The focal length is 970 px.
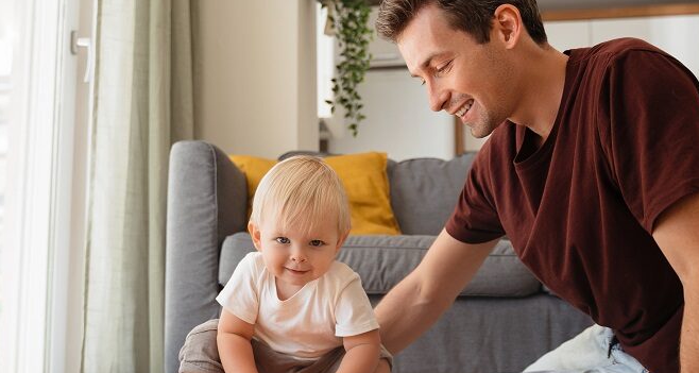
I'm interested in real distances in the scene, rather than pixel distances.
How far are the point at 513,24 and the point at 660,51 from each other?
24 centimetres

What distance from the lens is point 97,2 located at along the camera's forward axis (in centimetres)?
305

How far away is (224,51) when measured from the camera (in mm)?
3837

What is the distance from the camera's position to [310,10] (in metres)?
4.22

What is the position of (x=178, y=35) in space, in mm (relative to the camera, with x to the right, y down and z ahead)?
(-599, -528, 3449)

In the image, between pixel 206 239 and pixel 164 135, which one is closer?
pixel 206 239

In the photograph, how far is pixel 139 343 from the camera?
2918 millimetres

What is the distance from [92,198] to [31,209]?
0.20 metres

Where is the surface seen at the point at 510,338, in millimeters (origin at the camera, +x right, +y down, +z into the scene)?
(416, 393, 2475)

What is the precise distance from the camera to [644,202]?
1266 millimetres

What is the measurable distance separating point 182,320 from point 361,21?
2170mm

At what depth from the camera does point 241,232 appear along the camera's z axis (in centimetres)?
280

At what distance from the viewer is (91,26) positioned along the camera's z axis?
3.22 meters

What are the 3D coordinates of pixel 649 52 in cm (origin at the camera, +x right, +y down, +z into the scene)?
(41, -18, 134)

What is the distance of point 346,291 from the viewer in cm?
175

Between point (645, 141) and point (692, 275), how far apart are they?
0.61ft

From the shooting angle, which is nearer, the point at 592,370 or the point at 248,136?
the point at 592,370

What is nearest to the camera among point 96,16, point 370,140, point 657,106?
point 657,106

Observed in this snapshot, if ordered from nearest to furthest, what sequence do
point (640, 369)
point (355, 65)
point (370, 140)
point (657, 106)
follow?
1. point (657, 106)
2. point (640, 369)
3. point (355, 65)
4. point (370, 140)

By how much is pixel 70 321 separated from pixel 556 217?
1.98 metres

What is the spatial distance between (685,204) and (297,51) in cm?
276

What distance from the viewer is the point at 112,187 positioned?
9.72ft

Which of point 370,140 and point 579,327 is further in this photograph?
point 370,140
